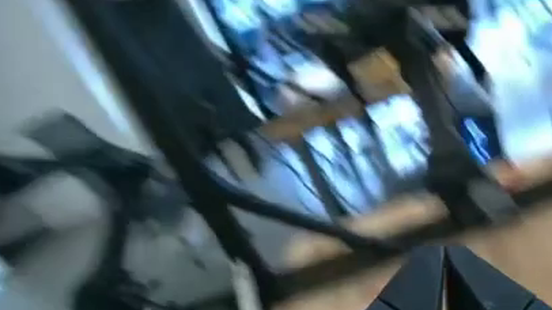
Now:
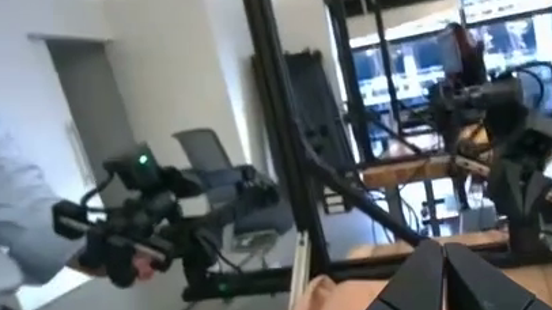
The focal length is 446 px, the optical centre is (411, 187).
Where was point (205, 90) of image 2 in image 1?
[41, 63]
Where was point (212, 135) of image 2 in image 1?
[74, 122]
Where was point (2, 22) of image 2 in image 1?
out of view
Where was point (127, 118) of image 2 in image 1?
out of view
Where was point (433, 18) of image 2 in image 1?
out of view
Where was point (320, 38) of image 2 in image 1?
out of view
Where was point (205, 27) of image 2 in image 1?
out of view
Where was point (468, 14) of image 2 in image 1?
out of view
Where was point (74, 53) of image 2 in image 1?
out of view
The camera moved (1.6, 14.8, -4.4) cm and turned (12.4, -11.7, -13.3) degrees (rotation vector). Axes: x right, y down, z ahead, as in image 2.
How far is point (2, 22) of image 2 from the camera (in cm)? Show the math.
In image 1: out of view, so can't triangulate
Estimated depth ≈ 234.0 cm
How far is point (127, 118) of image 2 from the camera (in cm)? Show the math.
In image 1: out of view, so can't triangulate
Estimated depth ≈ 308.8 cm
